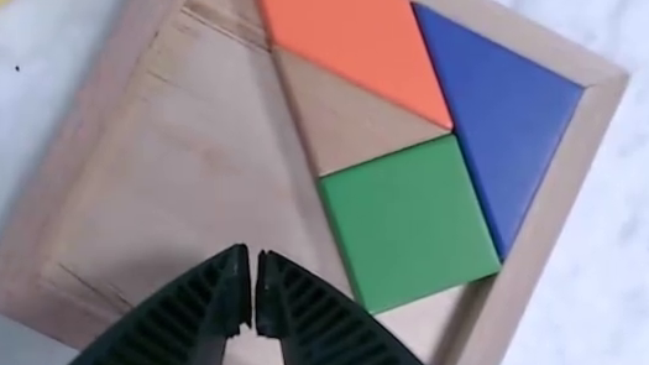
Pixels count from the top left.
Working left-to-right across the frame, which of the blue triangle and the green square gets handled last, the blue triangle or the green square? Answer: The blue triangle.
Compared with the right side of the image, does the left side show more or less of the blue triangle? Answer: Less.
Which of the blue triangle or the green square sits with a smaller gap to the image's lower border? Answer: The green square.
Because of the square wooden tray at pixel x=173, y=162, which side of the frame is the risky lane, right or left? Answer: Left.
